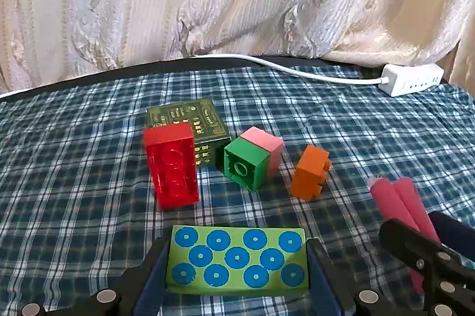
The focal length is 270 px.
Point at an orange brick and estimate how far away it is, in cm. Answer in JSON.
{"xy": [309, 173], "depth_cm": 19.8}
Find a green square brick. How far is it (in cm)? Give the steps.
Pixel: (245, 164)
Edges: (223, 151), (267, 175)
Size in pixels = √((267 - 223)² + (175 - 151)²) = 50 px
Physical size ≈ 4.0 cm
Distance = focal length · physical size / size in pixels = 270 · 4.0 / 50 = 21.6 cm
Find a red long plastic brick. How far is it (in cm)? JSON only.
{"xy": [172, 167], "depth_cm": 18.2}
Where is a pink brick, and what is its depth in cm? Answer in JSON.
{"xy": [264, 142], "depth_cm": 21.9}
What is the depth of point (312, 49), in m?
0.38
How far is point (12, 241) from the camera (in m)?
0.17
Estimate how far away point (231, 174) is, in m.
0.23
